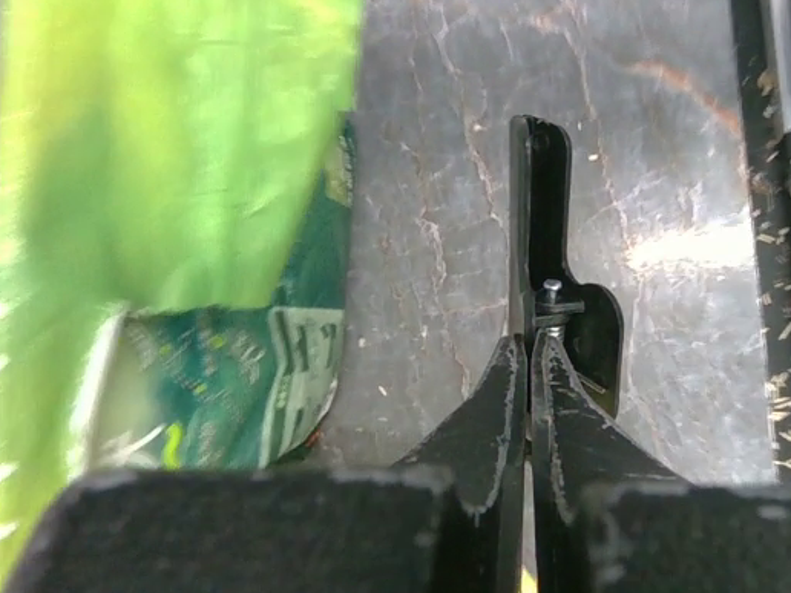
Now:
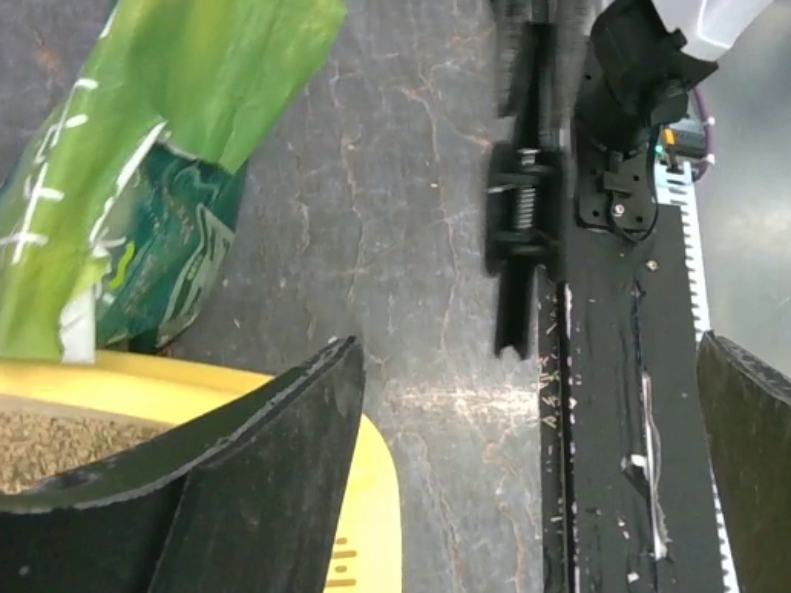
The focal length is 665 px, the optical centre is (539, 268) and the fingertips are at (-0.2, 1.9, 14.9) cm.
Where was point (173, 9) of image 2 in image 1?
[81, 141]
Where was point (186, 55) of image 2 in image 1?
[137, 186]
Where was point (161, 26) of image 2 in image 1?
[69, 176]
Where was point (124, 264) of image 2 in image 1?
[172, 452]
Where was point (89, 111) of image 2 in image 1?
[5, 346]
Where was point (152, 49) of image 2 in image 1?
[66, 218]
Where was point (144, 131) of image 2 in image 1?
[96, 333]
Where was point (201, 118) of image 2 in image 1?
[195, 254]
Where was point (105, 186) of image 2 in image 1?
[65, 427]
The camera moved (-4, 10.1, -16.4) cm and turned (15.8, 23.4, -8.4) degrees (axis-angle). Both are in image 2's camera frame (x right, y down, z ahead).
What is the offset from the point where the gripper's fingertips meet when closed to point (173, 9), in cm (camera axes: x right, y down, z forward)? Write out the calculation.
Same point in image 1: (81, 141)
Lens distortion: small
With the camera's turn undone = (81, 141) rotated by (-15.8, -23.4, 8.4) degrees = (-455, 188)
Parallax in x = -455 - 173 = -628 px
Pixels from centre = -455 - 539 = -994 px
Depth = (focal length × move right - pixels from centre × move ahead) / parallax = (665 × (-4) - (-994) × (-16.4)) / (-628) = (-2660 - 16301.6) / (-628) = -18961.6 / (-628) = 30.2 cm
Right of the camera ≈ -16.8 cm
Down from the camera ≈ -11.9 cm
From the fingertips = (right, down, depth) - fingertips = (-16.8, -11.9, 30.2) - (-0.2, 1.9, 14.9) = (-16.6, -13.8, 15.3) cm
Between the fingers? no
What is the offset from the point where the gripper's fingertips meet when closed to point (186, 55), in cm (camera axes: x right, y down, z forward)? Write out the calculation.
Same point in image 1: (137, 186)
Lens distortion: small
With the camera's turn undone = (137, 186) rotated by (-15.8, -23.4, 8.4) degrees = (-371, 267)
Parallax in x = -371 - 186 = -557 px
Pixels from centre = -371 - 539 = -910 px
Depth = (focal length × move right - pixels from centre × move ahead) / parallax = (665 × (-4) - (-910) × (-16.4)) / (-557) = (-2660 - 14924) / (-557) = -17584 / (-557) = 31.6 cm
Right of the camera ≈ -17.0 cm
Down from the camera ≈ -10.2 cm
From the fingertips = (right, down, depth) - fingertips = (-17.0, -10.2, 31.6) - (-0.2, 1.9, 14.9) = (-16.8, -12.1, 16.7) cm
Between the fingers? no
